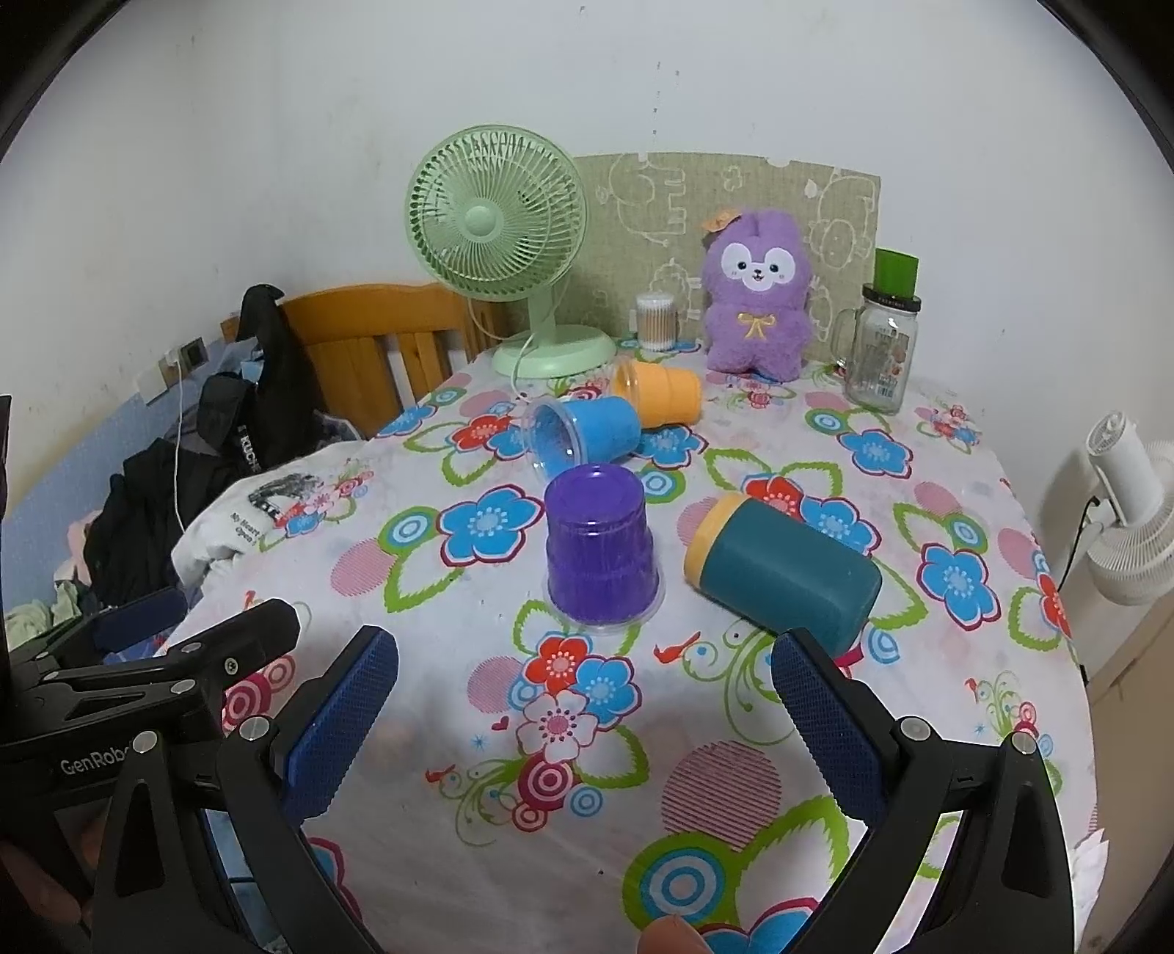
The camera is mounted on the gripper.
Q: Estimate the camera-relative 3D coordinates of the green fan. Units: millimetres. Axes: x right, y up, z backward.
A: -92, 302, -398
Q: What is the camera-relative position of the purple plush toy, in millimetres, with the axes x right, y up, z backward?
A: 205, 272, -461
